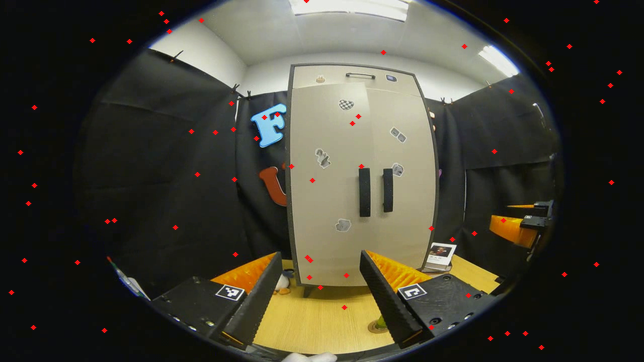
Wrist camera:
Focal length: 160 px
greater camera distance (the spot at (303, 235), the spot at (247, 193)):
The spot at (247, 193)
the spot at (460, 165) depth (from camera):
0.971 m
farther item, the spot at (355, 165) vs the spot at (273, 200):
The spot at (273, 200)
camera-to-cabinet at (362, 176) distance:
0.434 m
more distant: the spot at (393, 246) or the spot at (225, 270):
The spot at (225, 270)
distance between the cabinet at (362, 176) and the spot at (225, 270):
1.032 m
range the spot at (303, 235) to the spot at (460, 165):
1.315 m
